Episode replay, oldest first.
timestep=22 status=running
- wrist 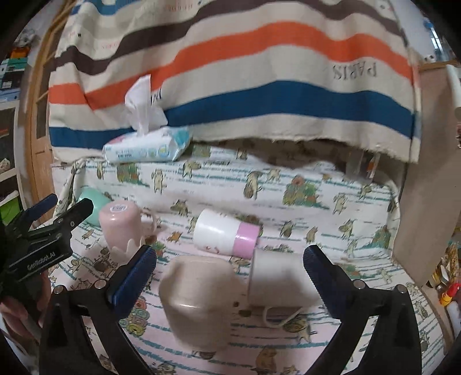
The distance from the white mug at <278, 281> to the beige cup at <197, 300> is 10.7cm.
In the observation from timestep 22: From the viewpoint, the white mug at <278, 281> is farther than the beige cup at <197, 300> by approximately 6.7cm.
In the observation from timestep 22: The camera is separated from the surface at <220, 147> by 45.7cm.
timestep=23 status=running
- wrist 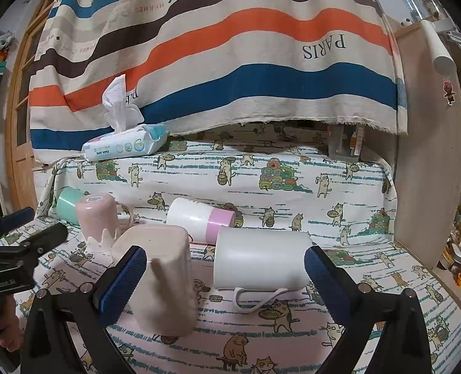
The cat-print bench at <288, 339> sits 14.0cm from the camera.
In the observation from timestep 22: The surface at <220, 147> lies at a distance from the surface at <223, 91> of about 15.6cm.
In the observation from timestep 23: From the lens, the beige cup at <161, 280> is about 12.6cm away.
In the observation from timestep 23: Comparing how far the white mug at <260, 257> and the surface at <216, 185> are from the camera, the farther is the surface at <216, 185>.
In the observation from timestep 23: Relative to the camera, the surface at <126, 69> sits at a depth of 37.6cm.
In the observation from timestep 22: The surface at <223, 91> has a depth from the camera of 33.4cm.
